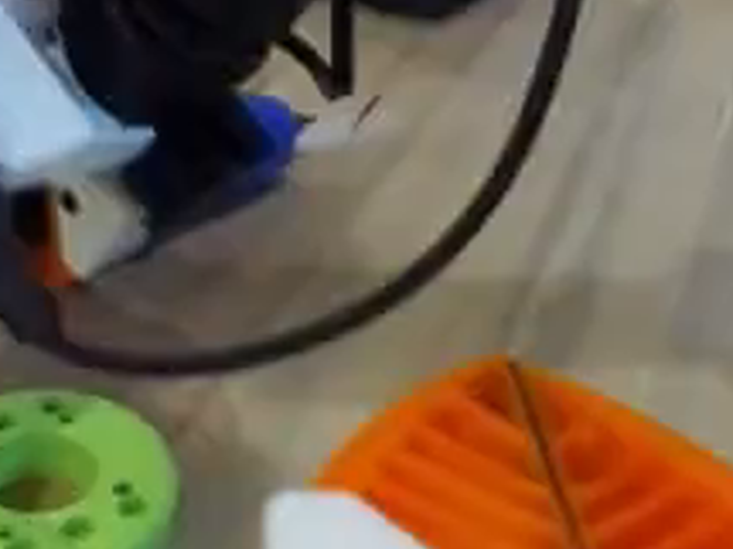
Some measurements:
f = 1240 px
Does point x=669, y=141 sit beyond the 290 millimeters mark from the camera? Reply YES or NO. YES
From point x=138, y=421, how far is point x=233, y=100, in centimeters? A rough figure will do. About 11 centimeters apart.
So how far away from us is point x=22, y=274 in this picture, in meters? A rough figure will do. Approximately 0.31 meters.
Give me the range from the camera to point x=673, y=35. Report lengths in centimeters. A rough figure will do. 82 centimeters.
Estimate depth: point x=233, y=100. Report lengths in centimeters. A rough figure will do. Approximately 43 centimeters.
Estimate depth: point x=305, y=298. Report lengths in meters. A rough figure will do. 0.52 meters or so.
